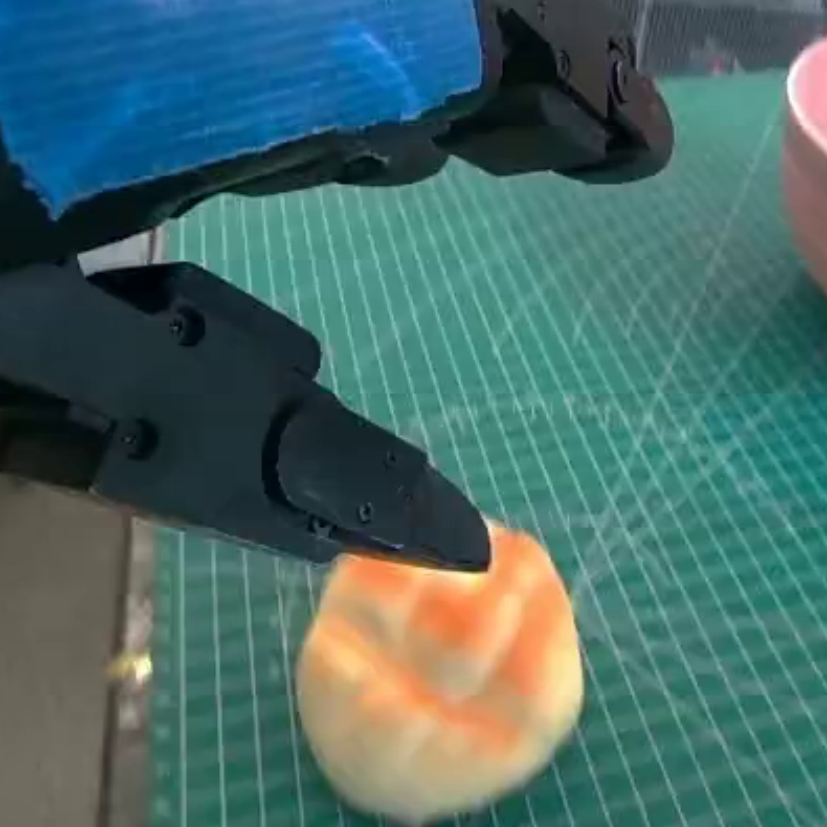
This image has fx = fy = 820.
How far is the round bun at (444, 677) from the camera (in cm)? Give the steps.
Actual size ≈ 7.2 cm
Edges: (297, 710), (579, 647)
Size in the image = sqrt((579 - 297)^2 + (710 - 647)^2) = 289 px
Depth = focal length * actual size / size in the image = 820 * 7.2 / 289 = 20.4 cm
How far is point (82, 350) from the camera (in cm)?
7.7
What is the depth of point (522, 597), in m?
0.207
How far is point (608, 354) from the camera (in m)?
0.347
